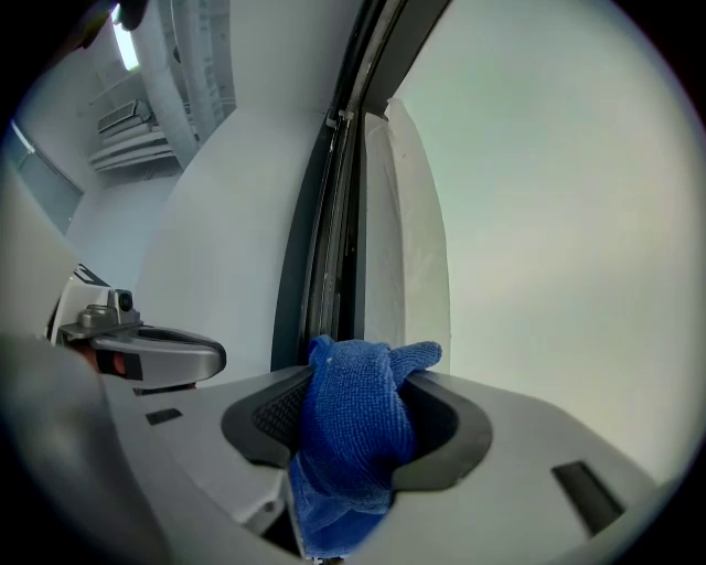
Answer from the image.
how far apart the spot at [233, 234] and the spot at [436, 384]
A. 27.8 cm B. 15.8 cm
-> A
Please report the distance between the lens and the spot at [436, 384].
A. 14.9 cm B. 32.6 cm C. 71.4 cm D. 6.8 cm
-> D
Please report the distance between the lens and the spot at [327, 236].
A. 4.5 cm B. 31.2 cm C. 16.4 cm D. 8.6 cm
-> C
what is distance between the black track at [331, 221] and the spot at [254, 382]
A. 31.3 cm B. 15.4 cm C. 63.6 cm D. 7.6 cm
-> B
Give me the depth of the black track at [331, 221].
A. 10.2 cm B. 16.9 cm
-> B
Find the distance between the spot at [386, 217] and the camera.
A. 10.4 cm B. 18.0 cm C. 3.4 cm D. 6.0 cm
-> B
